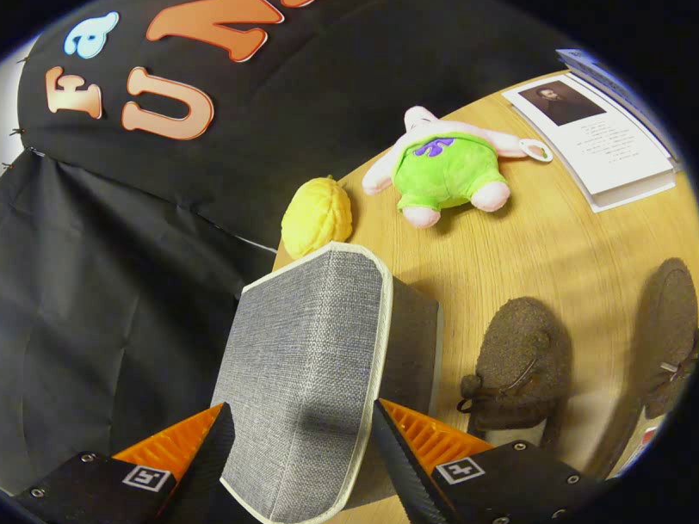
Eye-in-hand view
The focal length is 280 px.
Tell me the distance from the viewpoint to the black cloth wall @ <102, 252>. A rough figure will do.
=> 692 mm
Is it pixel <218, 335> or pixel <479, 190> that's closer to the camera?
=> pixel <479, 190>
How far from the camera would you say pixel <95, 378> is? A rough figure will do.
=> 555 mm
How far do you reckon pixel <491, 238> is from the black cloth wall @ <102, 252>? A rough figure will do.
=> 1070 mm
